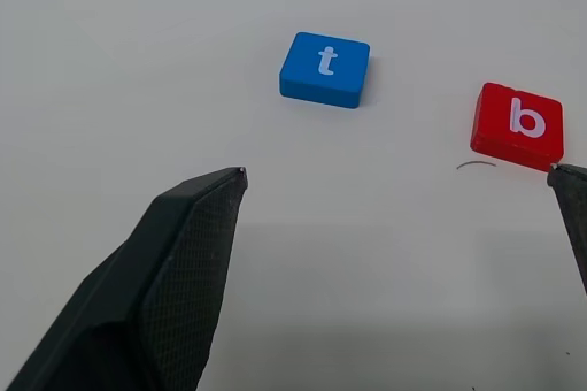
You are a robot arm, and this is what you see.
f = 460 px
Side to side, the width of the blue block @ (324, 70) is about 3.1 centimeters.
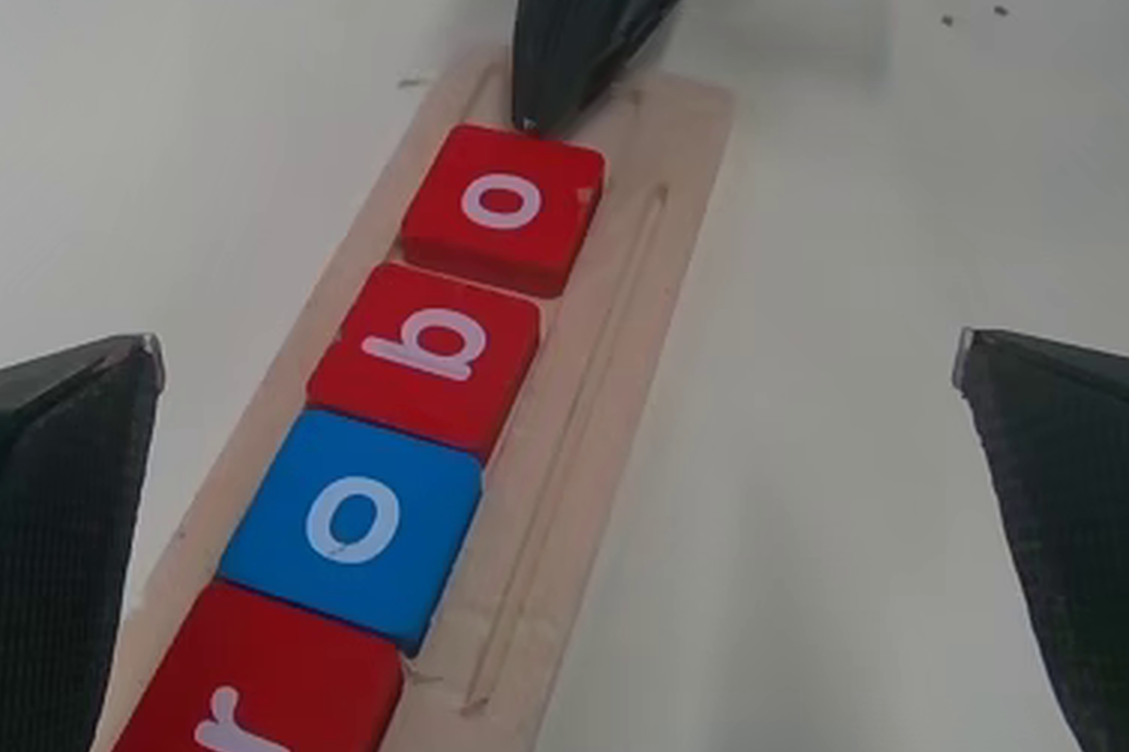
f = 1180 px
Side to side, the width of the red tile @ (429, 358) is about 3.1 centimeters.
